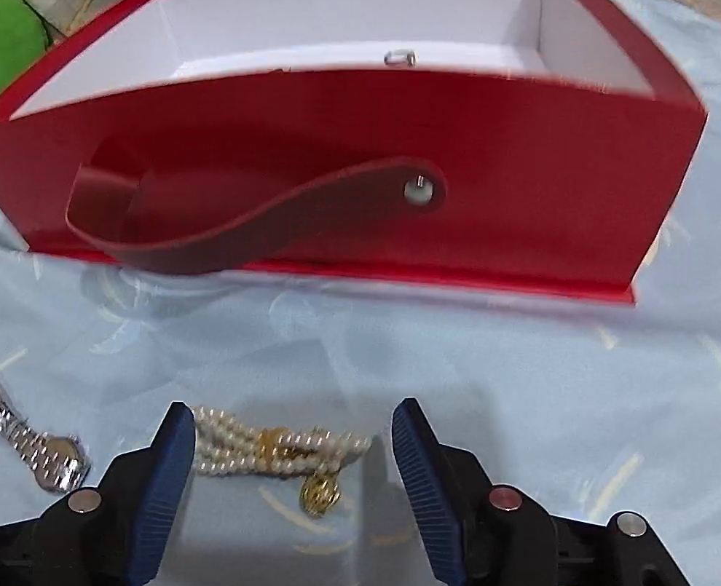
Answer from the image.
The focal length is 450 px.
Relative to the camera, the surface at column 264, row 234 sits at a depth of 0.146 m.
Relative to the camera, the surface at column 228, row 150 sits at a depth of 0.146 m.
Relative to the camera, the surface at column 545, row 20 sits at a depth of 0.277 m.
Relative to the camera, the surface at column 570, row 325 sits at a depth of 0.159 m.
